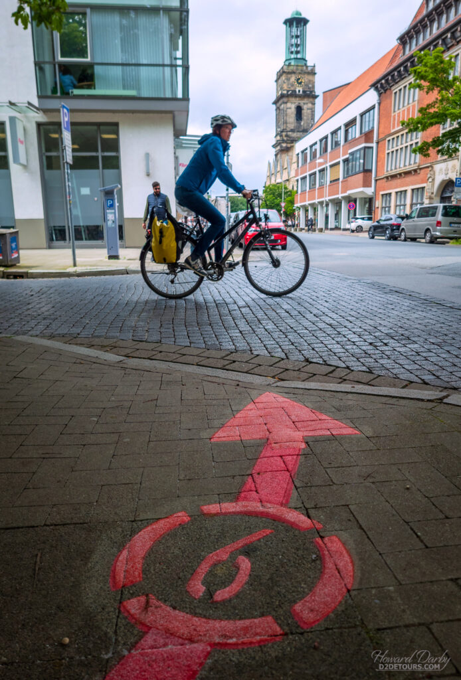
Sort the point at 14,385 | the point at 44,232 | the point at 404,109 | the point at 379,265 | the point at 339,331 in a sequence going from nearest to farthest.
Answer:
the point at 14,385 → the point at 339,331 → the point at 379,265 → the point at 44,232 → the point at 404,109

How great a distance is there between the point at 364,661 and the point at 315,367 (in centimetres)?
304

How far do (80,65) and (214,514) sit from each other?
66.1 feet

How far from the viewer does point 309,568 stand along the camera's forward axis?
1934 mm

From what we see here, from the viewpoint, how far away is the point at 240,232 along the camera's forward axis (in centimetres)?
734

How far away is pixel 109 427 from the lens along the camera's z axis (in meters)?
3.21

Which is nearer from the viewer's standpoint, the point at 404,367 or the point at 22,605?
the point at 22,605

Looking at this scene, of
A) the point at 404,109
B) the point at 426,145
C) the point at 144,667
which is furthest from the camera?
the point at 404,109

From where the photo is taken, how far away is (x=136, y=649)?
1600 millimetres

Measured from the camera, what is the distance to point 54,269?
1255cm

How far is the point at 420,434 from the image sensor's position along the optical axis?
3016 millimetres

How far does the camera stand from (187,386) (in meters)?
3.97

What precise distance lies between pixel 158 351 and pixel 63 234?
16823 millimetres

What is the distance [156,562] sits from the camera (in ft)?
6.55

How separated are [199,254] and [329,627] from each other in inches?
233

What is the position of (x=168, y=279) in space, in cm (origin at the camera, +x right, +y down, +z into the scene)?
(-91, -88, 778)

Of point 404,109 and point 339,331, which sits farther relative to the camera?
point 404,109

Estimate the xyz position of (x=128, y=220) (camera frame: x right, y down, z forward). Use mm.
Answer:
(-3796, -4463, 19875)

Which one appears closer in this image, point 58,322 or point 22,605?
point 22,605

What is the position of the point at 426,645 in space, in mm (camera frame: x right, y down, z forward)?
(580, 902, 1577)

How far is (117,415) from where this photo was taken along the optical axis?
135 inches

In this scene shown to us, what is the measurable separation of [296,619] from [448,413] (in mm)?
2032

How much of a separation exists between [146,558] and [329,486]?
922mm
